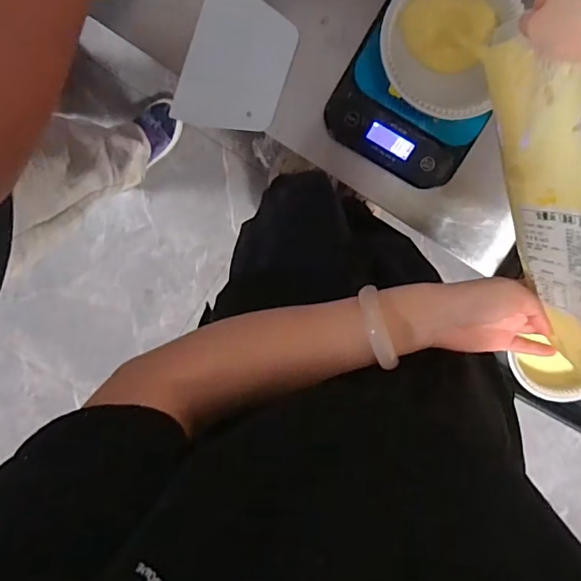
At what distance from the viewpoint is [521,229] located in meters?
0.38

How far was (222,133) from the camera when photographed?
1.27 m

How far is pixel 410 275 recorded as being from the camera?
0.79m

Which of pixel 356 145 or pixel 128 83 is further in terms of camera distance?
pixel 128 83

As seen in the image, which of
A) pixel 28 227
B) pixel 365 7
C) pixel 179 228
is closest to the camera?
pixel 365 7

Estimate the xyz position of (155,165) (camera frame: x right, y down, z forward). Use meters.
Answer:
(-0.337, -0.326, 1.292)

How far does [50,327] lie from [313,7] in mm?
1182

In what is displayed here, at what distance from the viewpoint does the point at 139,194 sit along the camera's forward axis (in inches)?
52.35

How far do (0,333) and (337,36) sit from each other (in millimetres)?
1250

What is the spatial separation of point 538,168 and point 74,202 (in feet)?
2.12

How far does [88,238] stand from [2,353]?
0.36m

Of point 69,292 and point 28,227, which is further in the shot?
point 69,292

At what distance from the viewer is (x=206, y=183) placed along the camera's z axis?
4.342 feet

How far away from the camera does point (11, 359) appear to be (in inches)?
56.06

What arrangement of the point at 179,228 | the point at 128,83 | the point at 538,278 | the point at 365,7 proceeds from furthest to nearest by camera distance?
the point at 179,228 > the point at 128,83 > the point at 365,7 > the point at 538,278

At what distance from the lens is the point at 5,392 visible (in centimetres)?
142.9

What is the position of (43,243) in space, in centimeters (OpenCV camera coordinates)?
(-32.2, -7.0, 70.6)

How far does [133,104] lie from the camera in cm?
127.7

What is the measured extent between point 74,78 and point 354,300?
3.698ft

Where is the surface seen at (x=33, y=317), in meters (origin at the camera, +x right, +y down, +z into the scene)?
(-0.654, 0.051, 1.410)

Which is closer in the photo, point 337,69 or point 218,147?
point 337,69

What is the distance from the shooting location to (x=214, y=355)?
365 mm

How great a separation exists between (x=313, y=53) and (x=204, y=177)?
0.84m
